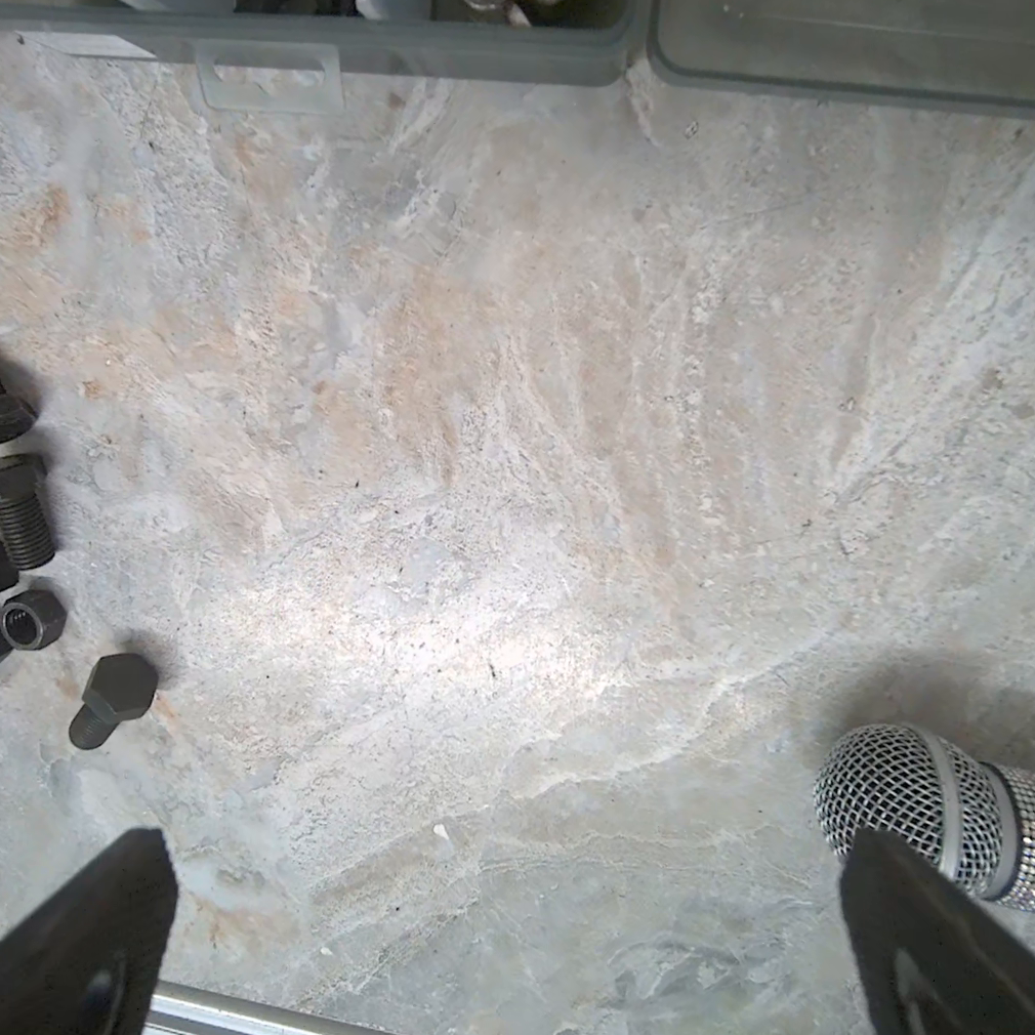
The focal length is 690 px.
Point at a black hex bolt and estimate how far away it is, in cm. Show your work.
Pixel: (123, 678)
Opposite edges: (97, 747), (134, 654)
Apparent size = √((134 − 97)² + (747 − 654)²) = 100 px
True size ≈ 4.2 cm
Depth = focal length × true size / apparent size = 690 × 4.2 / 100 = 29.0 cm
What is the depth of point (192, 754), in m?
0.298
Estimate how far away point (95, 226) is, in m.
0.257
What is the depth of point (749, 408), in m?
0.230
